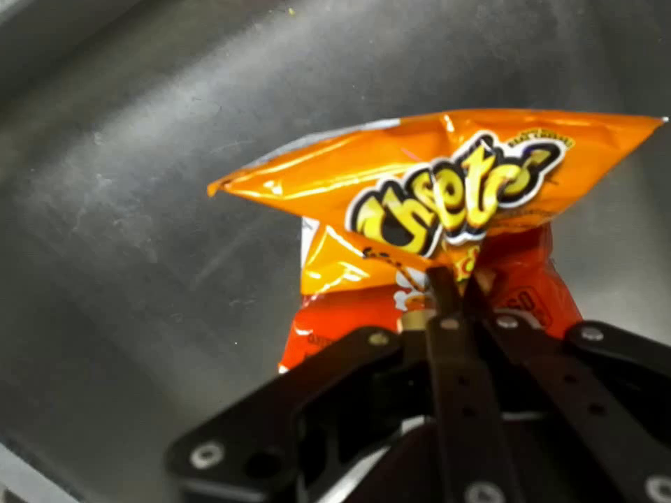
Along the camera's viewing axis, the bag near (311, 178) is 14.2 centimetres out.
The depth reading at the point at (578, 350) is 11.2 centimetres.
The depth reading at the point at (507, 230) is 14.6 centimetres.
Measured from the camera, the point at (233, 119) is 30.7 centimetres away.
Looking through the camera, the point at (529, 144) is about 13.1 centimetres away.
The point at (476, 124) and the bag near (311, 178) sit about 4.7 centimetres from each other.
